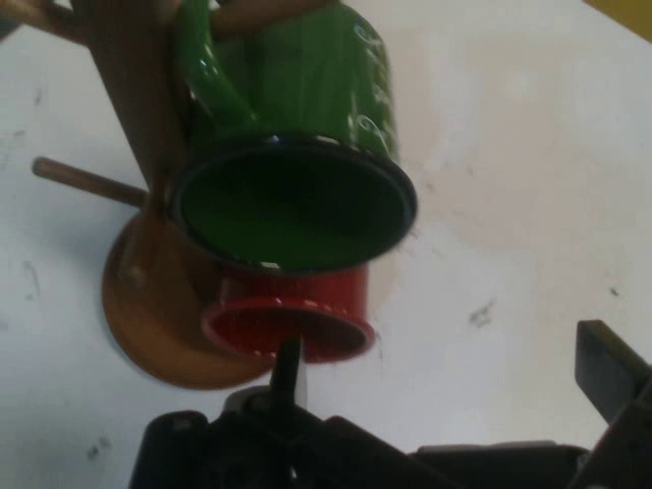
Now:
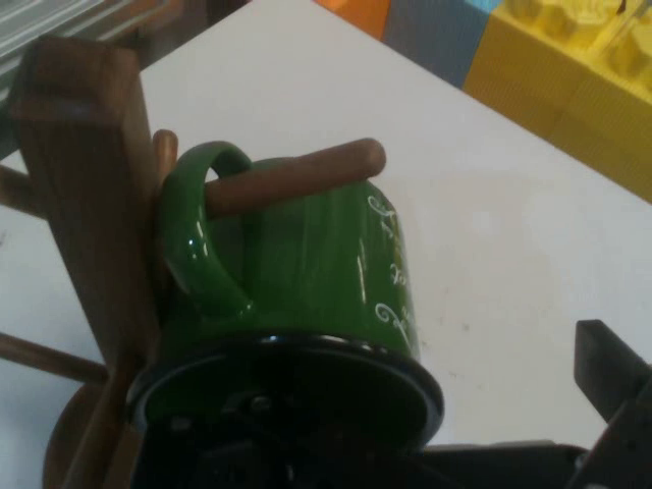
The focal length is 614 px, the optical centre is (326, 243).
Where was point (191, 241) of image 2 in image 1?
[202, 61]
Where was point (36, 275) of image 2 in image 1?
[73, 128]
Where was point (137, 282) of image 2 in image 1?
[164, 101]
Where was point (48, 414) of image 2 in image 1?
[99, 247]
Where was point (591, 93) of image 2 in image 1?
out of view
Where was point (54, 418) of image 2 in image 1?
[105, 251]
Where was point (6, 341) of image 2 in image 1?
[61, 168]
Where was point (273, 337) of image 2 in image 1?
[275, 137]
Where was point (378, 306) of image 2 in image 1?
[360, 117]
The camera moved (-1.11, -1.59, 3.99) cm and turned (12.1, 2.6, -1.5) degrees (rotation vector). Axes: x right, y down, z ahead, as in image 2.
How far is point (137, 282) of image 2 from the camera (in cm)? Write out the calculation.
In image 1: (164, 101)
Lens distortion: small
Without the rotation = (164, 101) rotated by (-12.1, -2.6, 1.5) degrees = (141, 228)
Parallax in y = 228 − 282 = -54 px
Pixels from centre = 228 − 243 = -15 px
Depth = (focal length × move down − pixels from centre × move ahead) / parallax = (614 × (-1.59) − (-15) × 3.99) / (-54) = (-976.26 − (-59.85)) / (-54) = -916.41 / (-54) = 17.0 cm
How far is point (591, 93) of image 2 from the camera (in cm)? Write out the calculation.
In image 1: out of view, so can't triangulate
Estimated depth ≈ 91.4 cm
